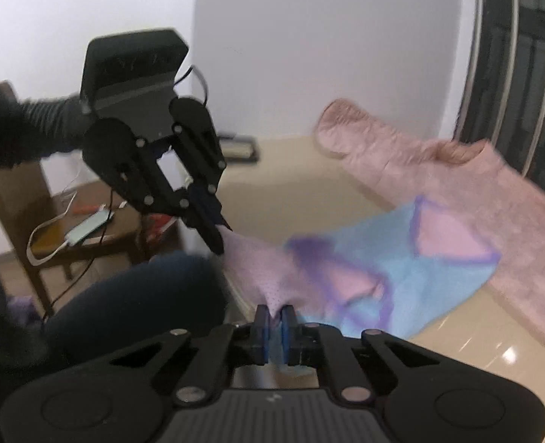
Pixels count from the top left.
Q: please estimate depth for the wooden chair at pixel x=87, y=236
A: 66.5 centimeters.
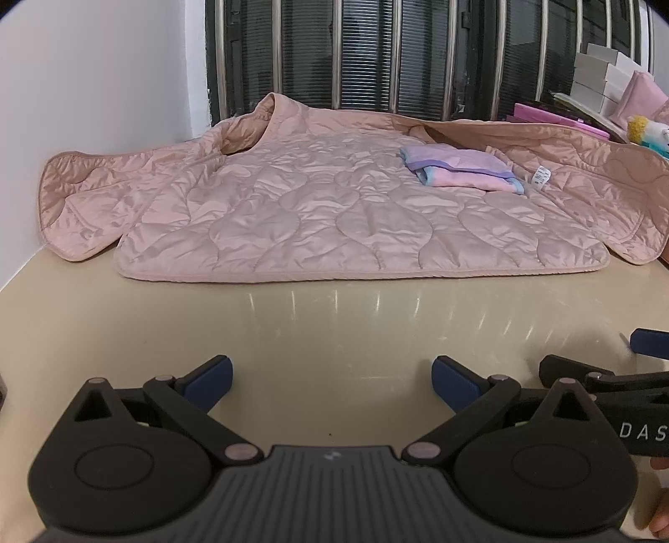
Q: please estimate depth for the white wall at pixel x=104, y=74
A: 33.6 centimeters.
